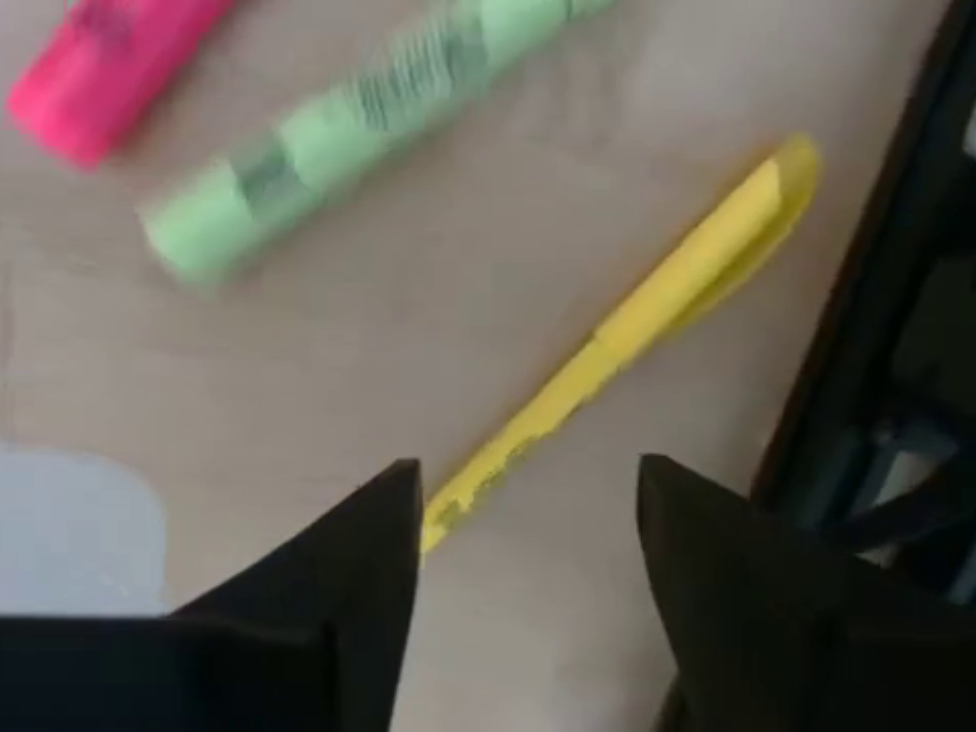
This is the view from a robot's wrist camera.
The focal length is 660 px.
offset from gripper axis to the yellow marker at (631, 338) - 0.027 meters to the right, then 0.011 meters up
